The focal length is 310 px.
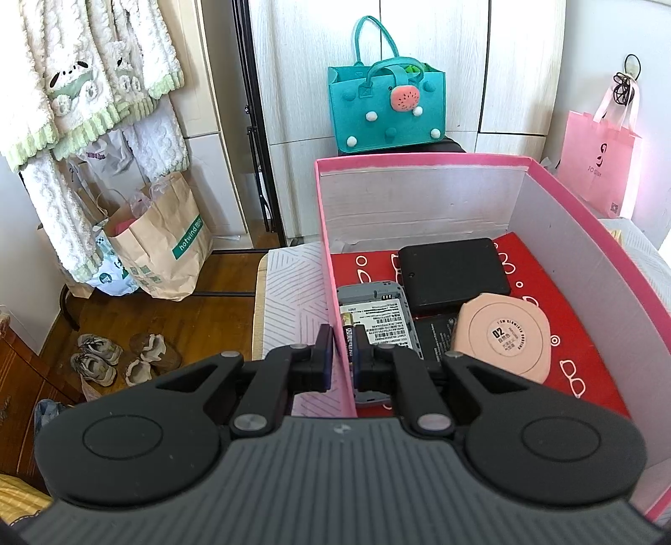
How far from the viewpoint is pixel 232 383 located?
80 millimetres

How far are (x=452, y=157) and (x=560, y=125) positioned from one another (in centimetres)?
108.6

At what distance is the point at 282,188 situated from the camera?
102.7cm

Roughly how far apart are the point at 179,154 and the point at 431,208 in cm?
95.5

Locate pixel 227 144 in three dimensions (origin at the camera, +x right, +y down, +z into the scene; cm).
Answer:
(-40.0, -40.8, 100.3)

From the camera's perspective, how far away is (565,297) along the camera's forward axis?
0.22 meters

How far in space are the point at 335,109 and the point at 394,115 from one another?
150mm

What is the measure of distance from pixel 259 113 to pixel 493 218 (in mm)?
815

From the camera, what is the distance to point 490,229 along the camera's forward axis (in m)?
0.30

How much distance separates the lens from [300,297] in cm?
27.1

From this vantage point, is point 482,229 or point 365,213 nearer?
point 365,213

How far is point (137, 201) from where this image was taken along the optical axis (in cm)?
85.1

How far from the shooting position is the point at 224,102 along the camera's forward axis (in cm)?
93.1

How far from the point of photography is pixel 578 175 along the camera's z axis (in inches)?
30.49

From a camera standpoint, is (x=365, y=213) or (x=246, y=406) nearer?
(x=246, y=406)

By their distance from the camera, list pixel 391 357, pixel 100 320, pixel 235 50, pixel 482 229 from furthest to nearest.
pixel 100 320, pixel 235 50, pixel 482 229, pixel 391 357

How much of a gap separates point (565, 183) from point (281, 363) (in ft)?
3.74

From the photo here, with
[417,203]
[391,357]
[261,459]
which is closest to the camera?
[261,459]

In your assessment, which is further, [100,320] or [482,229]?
[100,320]

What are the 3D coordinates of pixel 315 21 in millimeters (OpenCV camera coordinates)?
(-66, -647, 664)

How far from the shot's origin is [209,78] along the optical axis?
2.677 ft

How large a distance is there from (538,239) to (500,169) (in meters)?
0.08

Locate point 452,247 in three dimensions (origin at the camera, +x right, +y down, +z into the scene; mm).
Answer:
(99, -11, 263)
